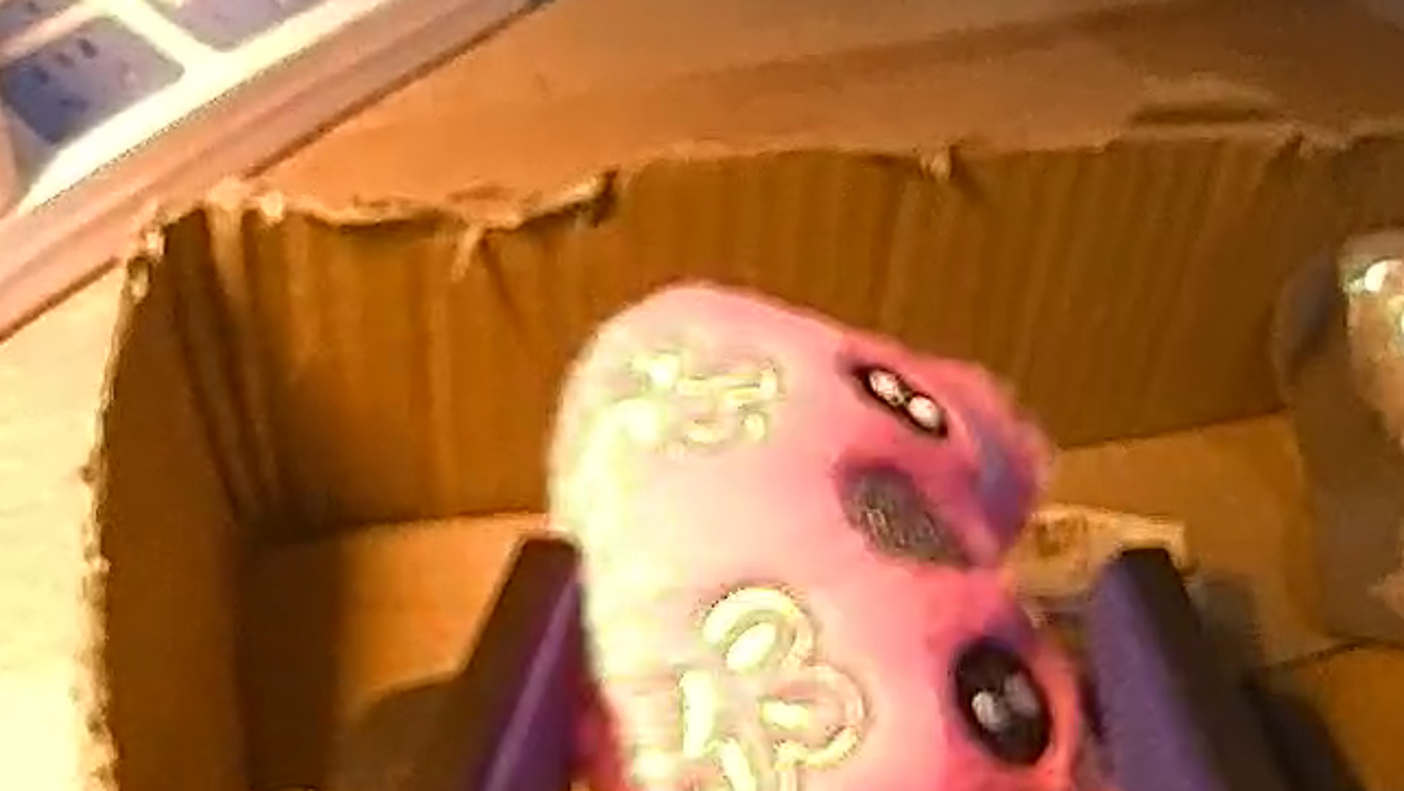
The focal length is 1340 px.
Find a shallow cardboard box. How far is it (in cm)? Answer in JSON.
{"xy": [339, 359], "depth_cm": 18.2}
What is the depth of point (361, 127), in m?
0.282
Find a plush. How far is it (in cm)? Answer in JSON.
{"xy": [837, 763], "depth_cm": 9.5}
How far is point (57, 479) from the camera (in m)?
0.201
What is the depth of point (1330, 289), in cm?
23.7
